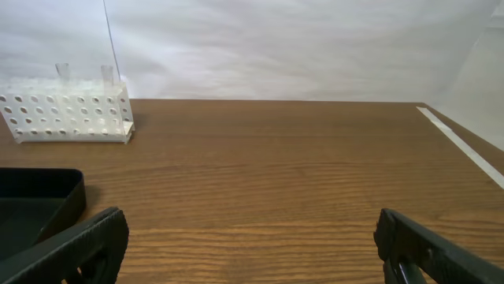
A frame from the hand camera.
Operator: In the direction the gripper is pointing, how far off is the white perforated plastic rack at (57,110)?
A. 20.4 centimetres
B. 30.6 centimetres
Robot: B. 30.6 centimetres
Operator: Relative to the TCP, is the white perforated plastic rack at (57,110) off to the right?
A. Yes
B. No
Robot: B. No
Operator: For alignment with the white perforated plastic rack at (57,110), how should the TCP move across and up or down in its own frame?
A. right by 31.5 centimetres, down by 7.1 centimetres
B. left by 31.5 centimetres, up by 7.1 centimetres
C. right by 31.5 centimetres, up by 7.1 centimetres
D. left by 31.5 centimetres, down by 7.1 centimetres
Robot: D. left by 31.5 centimetres, down by 7.1 centimetres
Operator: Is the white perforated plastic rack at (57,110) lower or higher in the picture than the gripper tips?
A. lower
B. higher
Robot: B. higher
